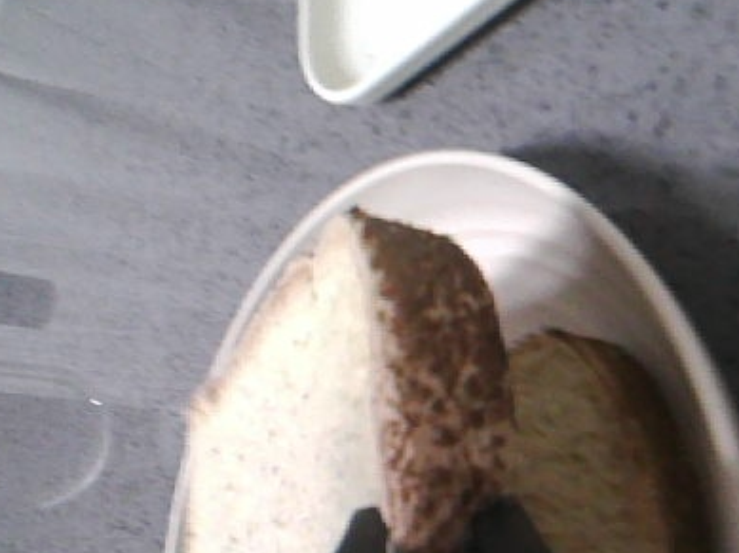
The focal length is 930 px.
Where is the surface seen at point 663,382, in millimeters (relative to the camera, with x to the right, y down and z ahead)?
(47, 17, 147)

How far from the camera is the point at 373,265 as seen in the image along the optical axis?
0.108m

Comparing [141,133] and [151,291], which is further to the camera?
[141,133]

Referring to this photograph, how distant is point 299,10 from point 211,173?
69mm

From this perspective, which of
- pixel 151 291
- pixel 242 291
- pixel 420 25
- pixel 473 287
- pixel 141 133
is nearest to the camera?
pixel 473 287

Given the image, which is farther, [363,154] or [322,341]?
[363,154]

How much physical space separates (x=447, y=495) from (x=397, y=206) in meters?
0.124

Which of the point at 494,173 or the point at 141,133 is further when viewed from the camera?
the point at 141,133

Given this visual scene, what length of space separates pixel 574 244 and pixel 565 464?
1.55 inches

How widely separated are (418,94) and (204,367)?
12.8 centimetres

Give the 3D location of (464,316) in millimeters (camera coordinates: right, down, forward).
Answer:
(11, 4, 105)

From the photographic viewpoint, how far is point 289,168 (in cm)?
30.5

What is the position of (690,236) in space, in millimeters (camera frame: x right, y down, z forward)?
(59, -7, 170)

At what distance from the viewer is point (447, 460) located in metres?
0.098

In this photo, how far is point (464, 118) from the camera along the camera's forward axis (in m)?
0.234

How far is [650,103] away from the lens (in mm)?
186

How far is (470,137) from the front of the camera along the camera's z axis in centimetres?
23.1

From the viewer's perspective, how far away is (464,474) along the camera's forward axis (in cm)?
9.9

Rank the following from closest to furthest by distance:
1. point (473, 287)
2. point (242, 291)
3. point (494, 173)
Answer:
point (473, 287) → point (494, 173) → point (242, 291)

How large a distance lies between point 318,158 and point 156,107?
0.154m

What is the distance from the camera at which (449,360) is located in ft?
0.333

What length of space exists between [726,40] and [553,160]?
4.4 centimetres

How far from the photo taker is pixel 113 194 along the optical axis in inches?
17.42
